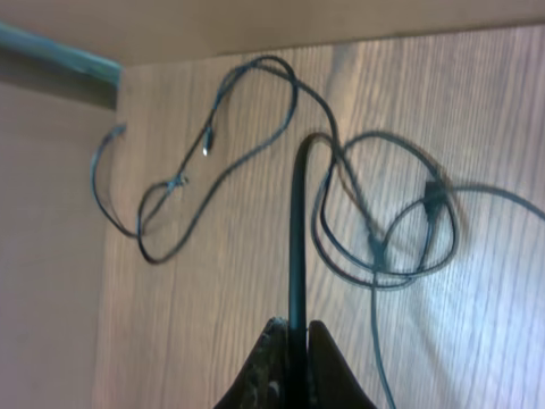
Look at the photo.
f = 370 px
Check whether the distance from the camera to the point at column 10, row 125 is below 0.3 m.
No

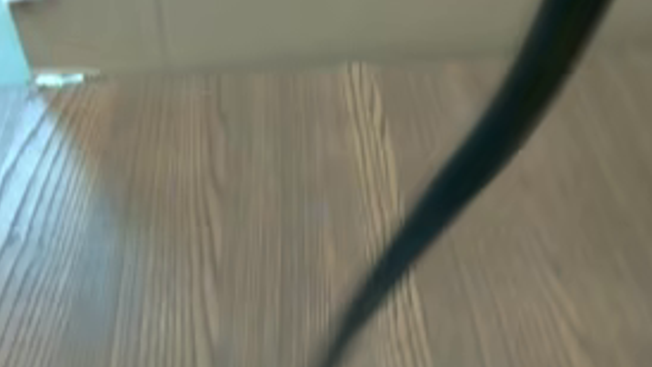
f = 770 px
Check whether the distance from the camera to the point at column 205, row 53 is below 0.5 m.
No

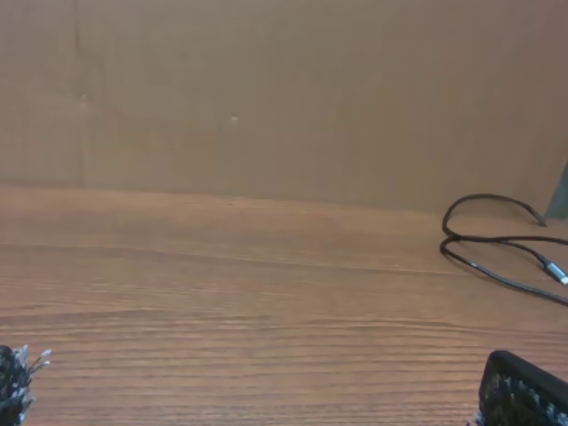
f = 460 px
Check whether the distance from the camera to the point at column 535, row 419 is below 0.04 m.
No

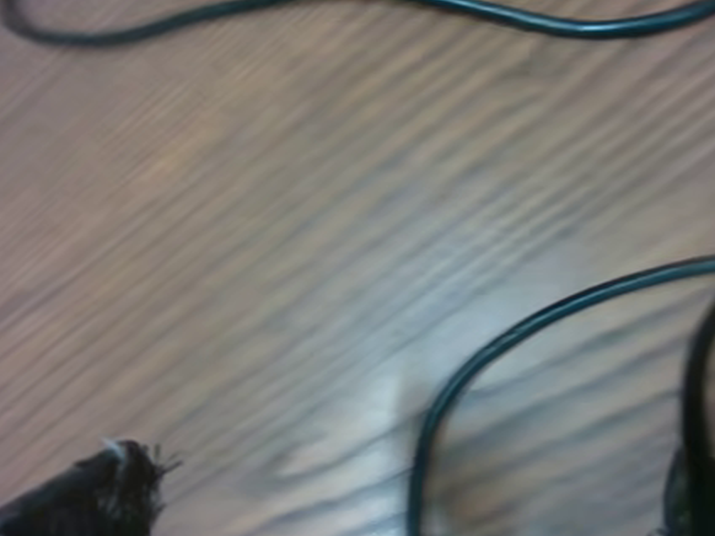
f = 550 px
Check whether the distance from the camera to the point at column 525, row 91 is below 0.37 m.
Yes

